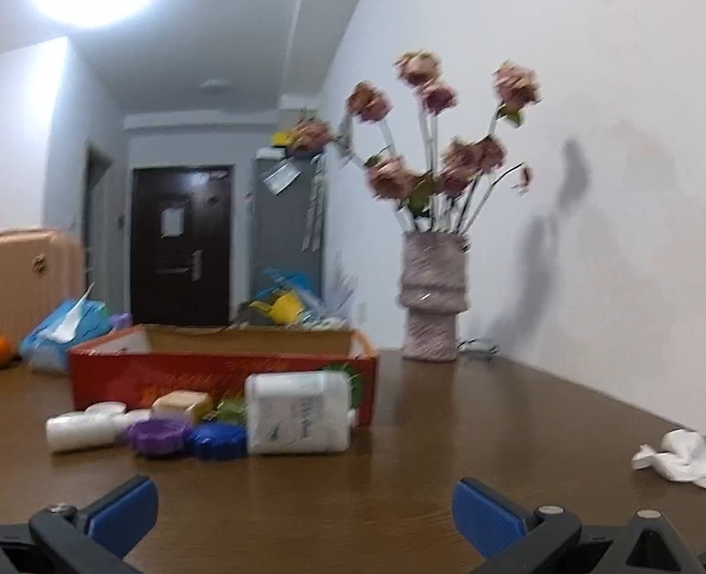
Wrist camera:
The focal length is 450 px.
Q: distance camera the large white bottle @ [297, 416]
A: about 350 mm
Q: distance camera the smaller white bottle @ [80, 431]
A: about 320 mm
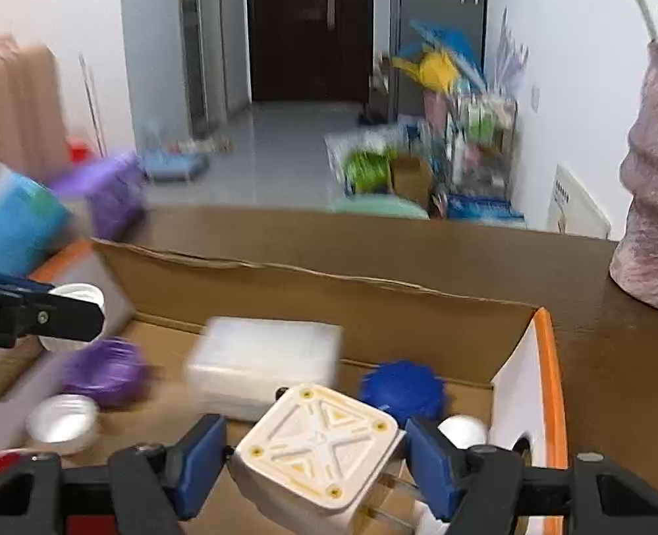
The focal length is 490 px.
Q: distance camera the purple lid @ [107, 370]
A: about 293 mm
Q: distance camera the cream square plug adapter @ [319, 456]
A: about 118 mm
